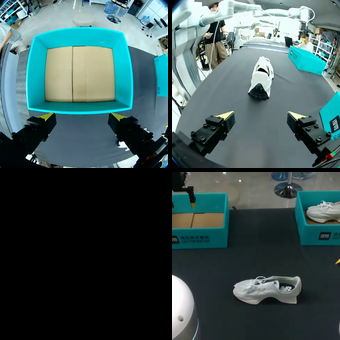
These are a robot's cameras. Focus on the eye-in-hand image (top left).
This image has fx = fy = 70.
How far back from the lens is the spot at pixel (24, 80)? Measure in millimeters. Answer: 347 mm
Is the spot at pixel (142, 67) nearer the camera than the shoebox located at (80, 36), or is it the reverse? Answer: the shoebox located at (80, 36)
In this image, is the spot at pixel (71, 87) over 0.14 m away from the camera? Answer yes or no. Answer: yes
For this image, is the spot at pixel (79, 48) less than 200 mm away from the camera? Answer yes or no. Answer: no
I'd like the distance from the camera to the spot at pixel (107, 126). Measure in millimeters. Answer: 344 mm
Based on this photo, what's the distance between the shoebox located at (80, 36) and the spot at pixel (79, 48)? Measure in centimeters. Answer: 8 cm
